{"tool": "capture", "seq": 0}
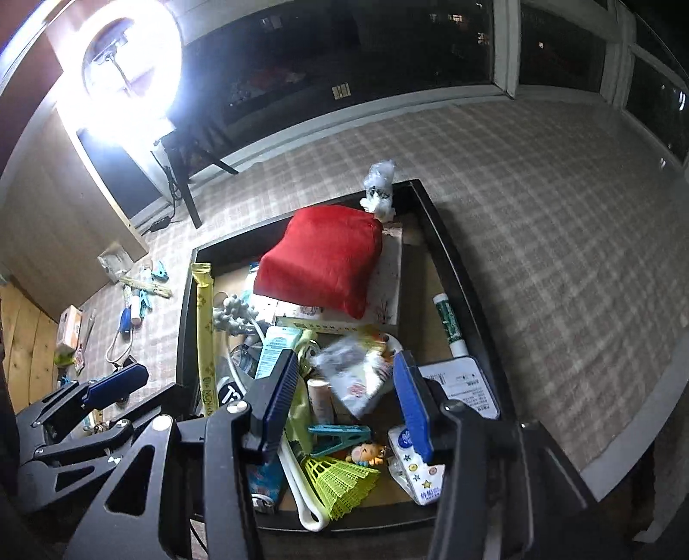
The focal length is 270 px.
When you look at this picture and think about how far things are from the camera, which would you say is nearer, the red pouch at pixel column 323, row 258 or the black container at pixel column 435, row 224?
The red pouch is in front.
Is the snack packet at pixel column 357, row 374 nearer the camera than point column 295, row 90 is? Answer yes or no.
Yes
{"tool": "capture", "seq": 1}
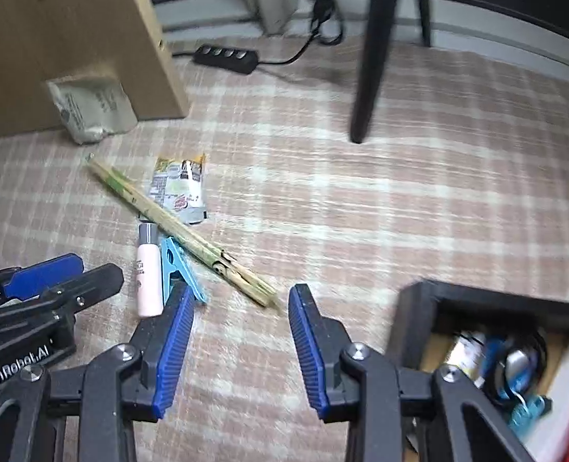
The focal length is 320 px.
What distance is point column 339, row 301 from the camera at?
About 21.2 cm from the camera.
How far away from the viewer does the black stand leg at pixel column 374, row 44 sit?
18.1 cm.
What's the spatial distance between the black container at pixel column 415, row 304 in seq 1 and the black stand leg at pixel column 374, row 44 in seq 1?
16.2 cm
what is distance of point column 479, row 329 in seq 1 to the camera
It's 18.4 cm away.
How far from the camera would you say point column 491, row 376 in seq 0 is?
It's roughly 18.5 cm from the lens.
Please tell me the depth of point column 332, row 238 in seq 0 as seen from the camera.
Close to 23.8 cm.
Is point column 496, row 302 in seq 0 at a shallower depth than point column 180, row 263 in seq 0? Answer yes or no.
Yes
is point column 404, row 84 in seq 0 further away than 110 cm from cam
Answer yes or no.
No
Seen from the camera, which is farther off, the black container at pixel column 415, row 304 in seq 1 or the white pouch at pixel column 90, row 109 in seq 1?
The white pouch lies farther out.
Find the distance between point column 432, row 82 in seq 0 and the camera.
47.3 cm.
